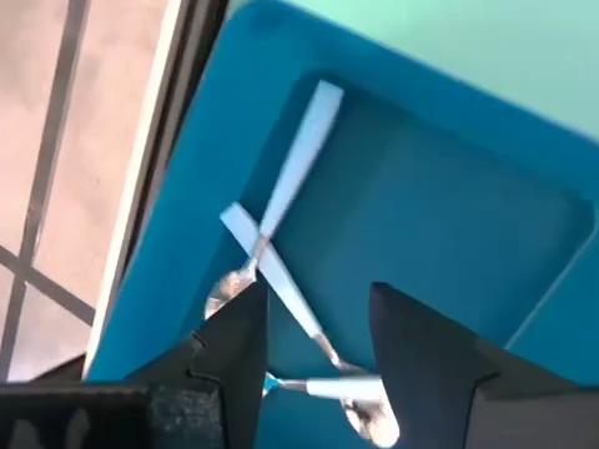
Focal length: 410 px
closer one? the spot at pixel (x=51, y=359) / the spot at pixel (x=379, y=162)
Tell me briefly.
The spot at pixel (x=379, y=162), I think.
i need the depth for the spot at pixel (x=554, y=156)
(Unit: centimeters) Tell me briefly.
I'd say 16.8 centimeters.
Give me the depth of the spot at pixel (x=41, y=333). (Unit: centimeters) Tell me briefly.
It's roughly 146.7 centimeters from the lens.
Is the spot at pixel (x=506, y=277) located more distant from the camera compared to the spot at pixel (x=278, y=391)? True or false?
false
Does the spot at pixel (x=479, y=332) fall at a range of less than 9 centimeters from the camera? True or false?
false
